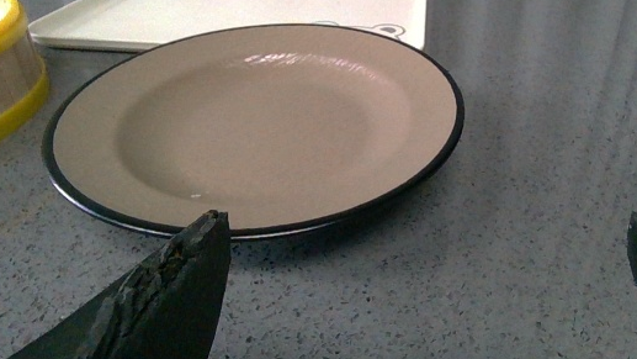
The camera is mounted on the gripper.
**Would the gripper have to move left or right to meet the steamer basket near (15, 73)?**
Going by the photo, left.

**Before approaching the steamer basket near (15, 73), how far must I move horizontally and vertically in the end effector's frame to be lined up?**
Move 26.0 centimetres left and 7.3 centimetres down.

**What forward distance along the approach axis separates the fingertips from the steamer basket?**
22.8 centimetres or so.

